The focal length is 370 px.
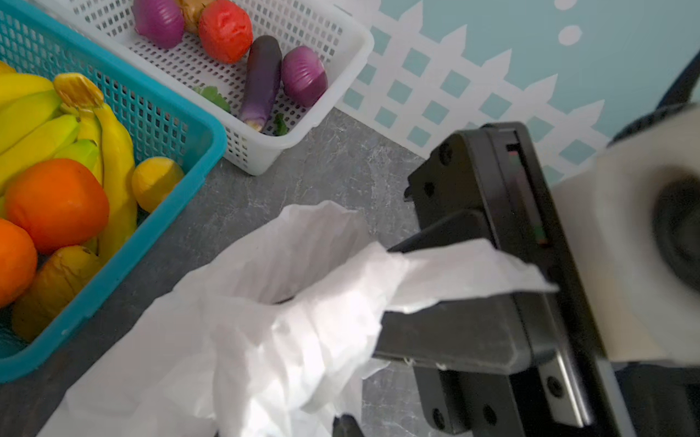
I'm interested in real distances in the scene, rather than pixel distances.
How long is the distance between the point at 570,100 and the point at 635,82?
0.192 ft

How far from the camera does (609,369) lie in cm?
12.1

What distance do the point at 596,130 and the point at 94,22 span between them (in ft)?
2.14

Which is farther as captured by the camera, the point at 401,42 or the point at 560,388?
the point at 401,42

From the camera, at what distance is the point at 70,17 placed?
1.148ft

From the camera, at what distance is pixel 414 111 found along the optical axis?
58.9 centimetres

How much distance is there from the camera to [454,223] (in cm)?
12.1

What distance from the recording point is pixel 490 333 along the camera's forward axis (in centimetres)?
11.1

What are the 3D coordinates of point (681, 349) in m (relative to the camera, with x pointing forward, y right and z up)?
(0.078, 0.059, -0.023)

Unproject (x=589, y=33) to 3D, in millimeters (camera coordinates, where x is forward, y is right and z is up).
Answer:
(454, 250, 186)

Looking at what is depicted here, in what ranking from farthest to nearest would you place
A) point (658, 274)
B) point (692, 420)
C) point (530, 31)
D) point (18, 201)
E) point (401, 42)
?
point (401, 42)
point (530, 31)
point (692, 420)
point (18, 201)
point (658, 274)

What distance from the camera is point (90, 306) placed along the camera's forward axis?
0.23m

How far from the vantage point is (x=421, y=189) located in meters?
0.16

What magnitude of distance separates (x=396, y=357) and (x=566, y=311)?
2.13 inches

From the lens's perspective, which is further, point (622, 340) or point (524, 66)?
point (524, 66)

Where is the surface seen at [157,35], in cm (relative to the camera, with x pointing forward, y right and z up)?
(47.0, -26.3, 23.4)

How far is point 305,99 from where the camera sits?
507mm

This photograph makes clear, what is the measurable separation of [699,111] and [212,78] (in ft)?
1.75

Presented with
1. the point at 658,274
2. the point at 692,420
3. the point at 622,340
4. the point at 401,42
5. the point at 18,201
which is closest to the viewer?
the point at 658,274

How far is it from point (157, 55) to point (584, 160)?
598 millimetres

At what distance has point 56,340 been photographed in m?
0.21

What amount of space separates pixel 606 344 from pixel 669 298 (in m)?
0.05

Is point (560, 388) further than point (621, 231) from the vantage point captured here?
Yes
